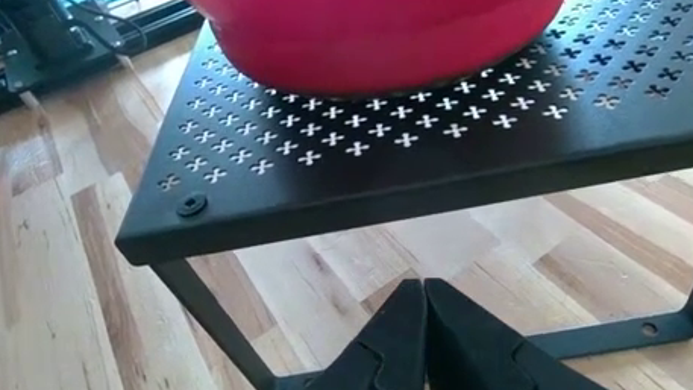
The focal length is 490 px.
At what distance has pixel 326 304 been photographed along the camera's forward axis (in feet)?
0.93

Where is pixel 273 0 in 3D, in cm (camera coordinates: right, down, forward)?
(-1.9, -5.0, 13.1)

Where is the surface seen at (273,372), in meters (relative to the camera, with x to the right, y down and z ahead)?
(-0.038, 0.094, 0.260)

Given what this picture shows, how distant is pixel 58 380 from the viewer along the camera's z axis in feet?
0.95

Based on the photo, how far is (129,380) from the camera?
10.94 inches

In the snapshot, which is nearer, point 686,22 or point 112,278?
point 686,22

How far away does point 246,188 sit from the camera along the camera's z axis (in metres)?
0.16

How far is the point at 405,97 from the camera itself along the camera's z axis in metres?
0.17

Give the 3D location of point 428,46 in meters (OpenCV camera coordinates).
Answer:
(0.025, -0.044, 0.146)

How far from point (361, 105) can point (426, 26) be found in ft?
0.14

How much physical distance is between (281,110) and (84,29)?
51.1 cm

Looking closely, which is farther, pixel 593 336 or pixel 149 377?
pixel 149 377

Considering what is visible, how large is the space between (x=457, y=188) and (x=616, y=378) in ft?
0.48

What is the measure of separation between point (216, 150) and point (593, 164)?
123 mm

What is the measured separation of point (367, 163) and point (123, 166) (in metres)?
0.34

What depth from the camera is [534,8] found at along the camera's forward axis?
0.15 metres

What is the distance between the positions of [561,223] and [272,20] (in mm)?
219

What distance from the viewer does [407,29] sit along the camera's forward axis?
139 millimetres

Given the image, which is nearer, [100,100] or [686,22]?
[686,22]

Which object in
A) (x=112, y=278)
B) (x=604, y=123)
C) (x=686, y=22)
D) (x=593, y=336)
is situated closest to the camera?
(x=604, y=123)

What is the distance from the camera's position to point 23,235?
396 mm

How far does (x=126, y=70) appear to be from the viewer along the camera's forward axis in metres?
0.58

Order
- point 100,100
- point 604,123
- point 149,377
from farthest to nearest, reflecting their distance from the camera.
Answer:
point 100,100 > point 149,377 > point 604,123
